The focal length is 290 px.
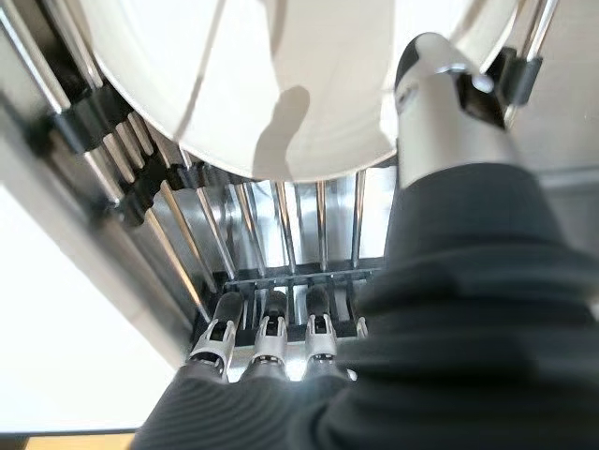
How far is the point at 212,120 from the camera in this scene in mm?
172

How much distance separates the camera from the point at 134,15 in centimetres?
14.0

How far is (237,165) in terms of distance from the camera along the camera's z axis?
7.01 inches

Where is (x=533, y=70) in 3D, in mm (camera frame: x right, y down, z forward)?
(94, -63, 112)

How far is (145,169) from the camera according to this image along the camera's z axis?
0.179 meters

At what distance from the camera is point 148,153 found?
0.613 feet

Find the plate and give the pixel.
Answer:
(281, 66)

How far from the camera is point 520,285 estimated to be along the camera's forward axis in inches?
1.86

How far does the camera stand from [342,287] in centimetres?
28.7

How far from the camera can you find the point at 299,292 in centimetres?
28.8

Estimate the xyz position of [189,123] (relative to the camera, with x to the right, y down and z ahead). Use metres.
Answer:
(-0.061, -0.062, 0.166)
